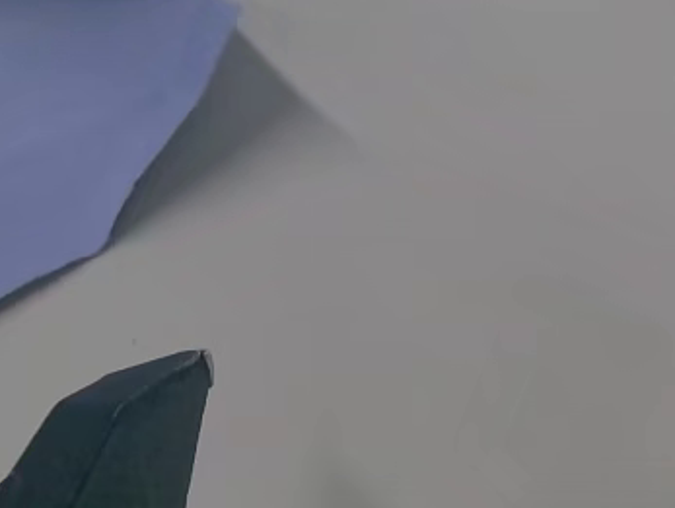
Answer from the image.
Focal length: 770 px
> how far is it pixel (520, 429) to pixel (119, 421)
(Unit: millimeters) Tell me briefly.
86 millimeters or so.
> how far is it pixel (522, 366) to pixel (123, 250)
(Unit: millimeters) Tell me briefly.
101 millimeters or so.
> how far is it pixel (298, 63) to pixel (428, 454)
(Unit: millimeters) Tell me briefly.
126 millimeters or so.
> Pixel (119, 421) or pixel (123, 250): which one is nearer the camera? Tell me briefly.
Pixel (119, 421).
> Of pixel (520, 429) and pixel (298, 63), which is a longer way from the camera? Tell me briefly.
Pixel (298, 63) sits farther back.
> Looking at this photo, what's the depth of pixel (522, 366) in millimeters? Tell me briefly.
That's 145 millimeters.
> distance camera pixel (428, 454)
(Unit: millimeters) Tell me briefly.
Roughly 137 millimeters from the viewpoint.
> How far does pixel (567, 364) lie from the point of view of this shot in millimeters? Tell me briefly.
Maybe 143 millimeters.
